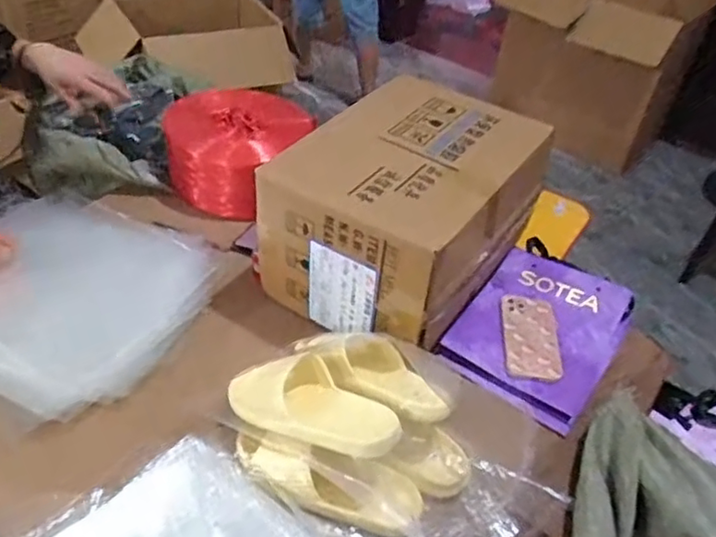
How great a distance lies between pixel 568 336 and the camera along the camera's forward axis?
93.6 cm

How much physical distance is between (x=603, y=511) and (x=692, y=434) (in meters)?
0.324

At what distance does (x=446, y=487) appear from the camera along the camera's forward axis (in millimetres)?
770

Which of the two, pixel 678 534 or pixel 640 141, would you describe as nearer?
pixel 678 534

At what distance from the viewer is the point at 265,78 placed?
79.23 inches

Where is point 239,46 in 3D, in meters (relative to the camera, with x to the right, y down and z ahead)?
(-0.364, -0.680, 1.959)

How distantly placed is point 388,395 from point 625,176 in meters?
1.474

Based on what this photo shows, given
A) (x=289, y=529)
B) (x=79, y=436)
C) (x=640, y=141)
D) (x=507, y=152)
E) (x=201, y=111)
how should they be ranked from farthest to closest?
1. (x=640, y=141)
2. (x=201, y=111)
3. (x=507, y=152)
4. (x=79, y=436)
5. (x=289, y=529)

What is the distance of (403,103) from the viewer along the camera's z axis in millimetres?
949

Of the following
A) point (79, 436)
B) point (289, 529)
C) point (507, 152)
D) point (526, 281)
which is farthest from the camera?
point (526, 281)

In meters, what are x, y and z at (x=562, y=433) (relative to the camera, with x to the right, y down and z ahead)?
(0.271, 0.218, 0.850)

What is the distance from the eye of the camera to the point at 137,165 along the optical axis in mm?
1112

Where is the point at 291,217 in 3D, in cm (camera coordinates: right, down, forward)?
(-8.8, -6.7, 83.9)

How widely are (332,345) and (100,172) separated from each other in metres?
0.583

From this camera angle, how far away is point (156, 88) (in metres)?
1.362

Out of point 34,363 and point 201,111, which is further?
point 201,111

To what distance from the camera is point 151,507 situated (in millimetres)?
689

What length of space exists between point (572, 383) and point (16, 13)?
190.6 centimetres

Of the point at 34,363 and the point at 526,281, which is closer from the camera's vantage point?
the point at 34,363

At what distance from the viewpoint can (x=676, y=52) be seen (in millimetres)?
1869

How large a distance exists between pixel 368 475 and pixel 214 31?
157.7 cm

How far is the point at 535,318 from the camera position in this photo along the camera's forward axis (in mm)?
950

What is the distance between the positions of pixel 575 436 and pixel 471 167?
381mm
